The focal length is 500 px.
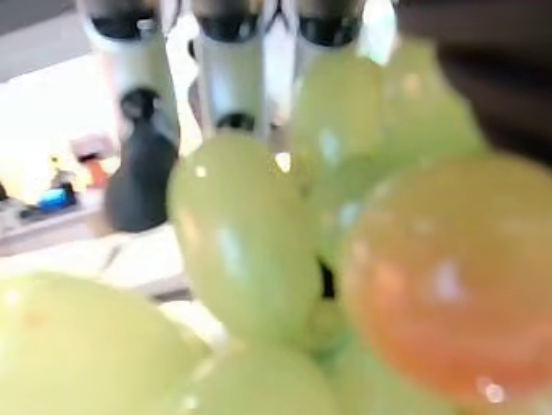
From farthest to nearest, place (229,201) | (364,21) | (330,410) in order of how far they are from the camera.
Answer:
(364,21) > (229,201) > (330,410)

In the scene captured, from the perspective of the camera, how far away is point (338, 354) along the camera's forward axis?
73 millimetres

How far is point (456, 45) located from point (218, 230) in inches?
1.72

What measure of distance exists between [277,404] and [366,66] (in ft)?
0.241

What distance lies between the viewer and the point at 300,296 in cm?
8.1

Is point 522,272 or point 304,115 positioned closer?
point 522,272

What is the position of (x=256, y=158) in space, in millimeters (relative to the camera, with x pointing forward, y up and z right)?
(88, 8, -3)

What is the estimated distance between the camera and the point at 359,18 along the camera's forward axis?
10.8 centimetres

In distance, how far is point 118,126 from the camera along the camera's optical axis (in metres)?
0.119

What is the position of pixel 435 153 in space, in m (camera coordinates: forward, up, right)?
(0.082, 0.009, 0.026)

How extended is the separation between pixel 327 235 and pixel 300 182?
0.55 inches

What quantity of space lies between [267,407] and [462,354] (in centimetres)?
2.7

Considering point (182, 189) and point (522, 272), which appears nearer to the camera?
point (522, 272)

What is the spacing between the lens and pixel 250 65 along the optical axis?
11.9 cm

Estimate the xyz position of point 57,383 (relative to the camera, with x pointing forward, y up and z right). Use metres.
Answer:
(0.065, -0.024, -0.029)

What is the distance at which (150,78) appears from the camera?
11.6 centimetres

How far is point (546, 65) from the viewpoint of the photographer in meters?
0.052

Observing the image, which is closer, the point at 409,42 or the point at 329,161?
the point at 409,42

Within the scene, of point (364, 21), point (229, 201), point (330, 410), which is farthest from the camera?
point (364, 21)

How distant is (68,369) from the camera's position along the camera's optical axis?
0.066 metres

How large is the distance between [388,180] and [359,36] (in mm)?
56

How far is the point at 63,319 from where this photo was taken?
68mm

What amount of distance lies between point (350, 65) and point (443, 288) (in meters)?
0.075
